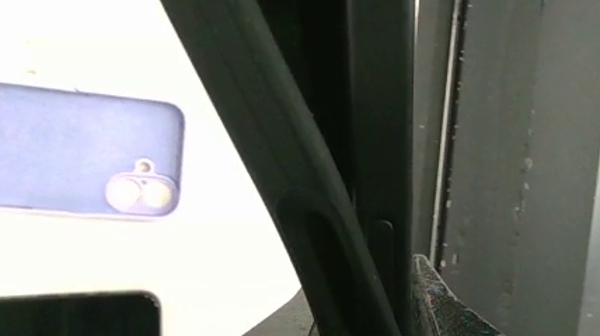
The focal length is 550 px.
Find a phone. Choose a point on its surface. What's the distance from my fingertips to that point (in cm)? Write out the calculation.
Where the fingertips would meet: at (381, 266), depth ≈ 14.9 cm
Phone: at (13, 146), depth ≈ 31.2 cm
Forward = object depth - fingertip depth = 31.2 - 14.9 = 16.3 cm
Right of the fingertips ≈ -21.1 cm
Down from the fingertips ≈ -4.9 cm
Distance = sqrt(forward^2 + right^2 + down^2) = sqrt(16.3^2 + (-21.1)^2 + (-4.9)^2) = 27.1 cm
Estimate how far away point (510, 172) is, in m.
0.42
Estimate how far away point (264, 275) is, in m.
0.36
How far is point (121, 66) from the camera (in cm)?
32.9
